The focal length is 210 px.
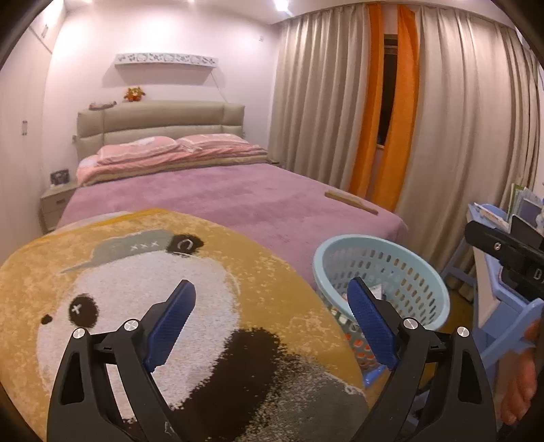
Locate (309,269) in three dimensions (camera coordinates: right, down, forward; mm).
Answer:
(106, 125, 588)

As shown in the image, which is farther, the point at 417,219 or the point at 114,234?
the point at 417,219

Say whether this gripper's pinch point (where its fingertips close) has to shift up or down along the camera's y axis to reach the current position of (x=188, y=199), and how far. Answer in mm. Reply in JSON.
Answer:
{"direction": "up", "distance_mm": 162}

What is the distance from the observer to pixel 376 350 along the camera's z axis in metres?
0.070

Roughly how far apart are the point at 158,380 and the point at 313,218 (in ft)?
2.814

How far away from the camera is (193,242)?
296 mm

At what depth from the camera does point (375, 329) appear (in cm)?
7.5

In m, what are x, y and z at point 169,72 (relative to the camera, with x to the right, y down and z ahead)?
(-1.118, -1.664, 1.617)

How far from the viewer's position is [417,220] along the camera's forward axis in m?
1.504

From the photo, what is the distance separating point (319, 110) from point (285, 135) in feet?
2.085

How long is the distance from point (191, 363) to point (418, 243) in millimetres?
1954

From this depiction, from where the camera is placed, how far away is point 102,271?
0.676 feet

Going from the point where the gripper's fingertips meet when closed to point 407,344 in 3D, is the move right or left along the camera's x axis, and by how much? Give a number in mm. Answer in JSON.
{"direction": "right", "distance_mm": 49}

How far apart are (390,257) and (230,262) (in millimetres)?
358

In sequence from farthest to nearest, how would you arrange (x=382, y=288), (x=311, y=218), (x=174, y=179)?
(x=174, y=179)
(x=311, y=218)
(x=382, y=288)

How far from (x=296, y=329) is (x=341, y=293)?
32.6cm

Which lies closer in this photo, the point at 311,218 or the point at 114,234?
the point at 114,234

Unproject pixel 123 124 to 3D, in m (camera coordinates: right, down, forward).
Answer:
(-1.426, -0.963, 1.453)

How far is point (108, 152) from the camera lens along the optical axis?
116.8cm

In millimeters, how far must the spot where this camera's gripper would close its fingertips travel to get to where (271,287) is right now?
113

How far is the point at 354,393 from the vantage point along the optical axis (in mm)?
126

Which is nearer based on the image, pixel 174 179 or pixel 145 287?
pixel 145 287

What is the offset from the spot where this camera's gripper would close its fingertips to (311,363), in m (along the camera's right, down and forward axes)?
(0.035, 0.088, 0.024)

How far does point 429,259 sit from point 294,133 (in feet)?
6.576

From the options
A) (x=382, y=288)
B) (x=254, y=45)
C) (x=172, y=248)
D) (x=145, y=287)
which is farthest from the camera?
(x=254, y=45)

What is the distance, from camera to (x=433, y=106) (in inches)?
43.25

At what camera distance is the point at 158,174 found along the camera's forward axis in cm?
132.2
